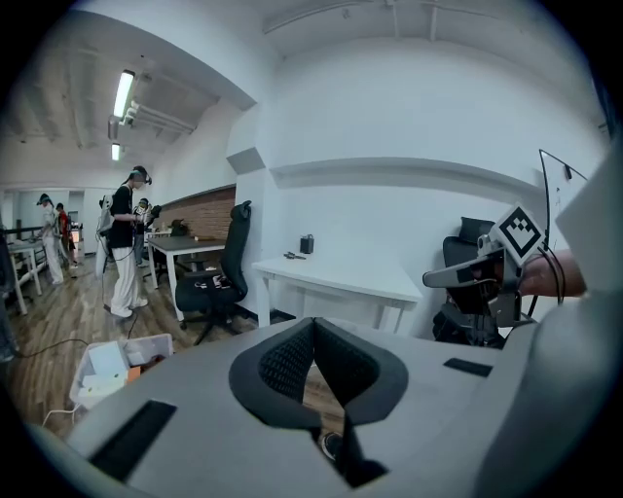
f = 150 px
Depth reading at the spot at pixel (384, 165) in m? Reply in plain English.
That's 1.00 m.

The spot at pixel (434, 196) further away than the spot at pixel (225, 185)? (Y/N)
N

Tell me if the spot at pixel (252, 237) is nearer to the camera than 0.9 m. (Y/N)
N

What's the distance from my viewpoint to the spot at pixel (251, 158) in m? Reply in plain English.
It's 1.16 m away.

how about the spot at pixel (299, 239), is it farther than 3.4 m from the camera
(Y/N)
N

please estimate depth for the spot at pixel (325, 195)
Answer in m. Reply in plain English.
It's roughly 1.23 m from the lens.

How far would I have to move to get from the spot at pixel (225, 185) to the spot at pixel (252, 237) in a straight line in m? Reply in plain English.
I'd say 0.89 m.

